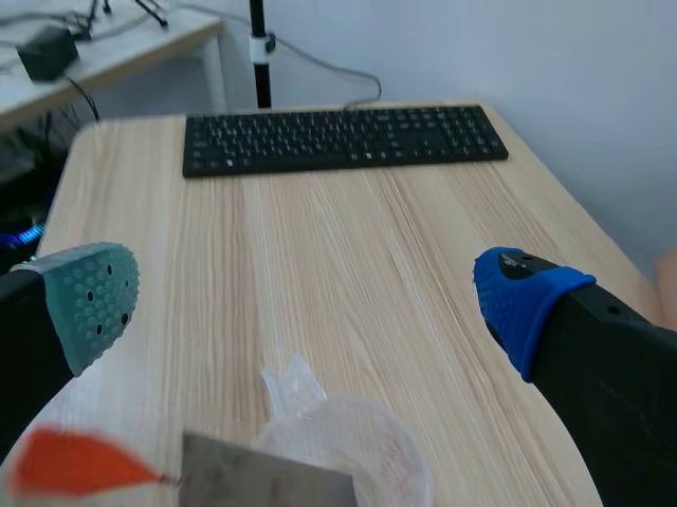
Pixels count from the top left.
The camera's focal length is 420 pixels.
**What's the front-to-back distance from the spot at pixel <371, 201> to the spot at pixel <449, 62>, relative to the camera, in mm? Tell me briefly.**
Roughly 170 millimeters.

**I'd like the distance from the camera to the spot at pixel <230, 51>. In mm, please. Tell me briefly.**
It's about 835 millimeters away.

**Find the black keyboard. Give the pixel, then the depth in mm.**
<339, 137>, 539 millimeters

